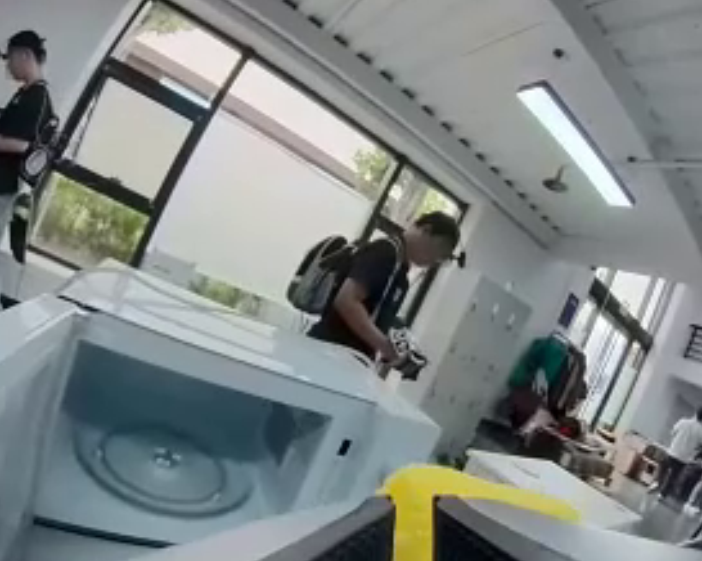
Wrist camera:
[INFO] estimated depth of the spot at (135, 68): 9.1ft.
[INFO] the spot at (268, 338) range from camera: 1.8ft.
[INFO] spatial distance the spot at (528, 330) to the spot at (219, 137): 12.6ft.
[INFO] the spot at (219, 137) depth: 10.2ft.
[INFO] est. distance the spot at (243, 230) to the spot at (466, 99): 6.9ft.
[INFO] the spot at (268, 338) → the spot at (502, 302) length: 11.4ft.
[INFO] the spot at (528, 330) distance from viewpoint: 14.1ft.
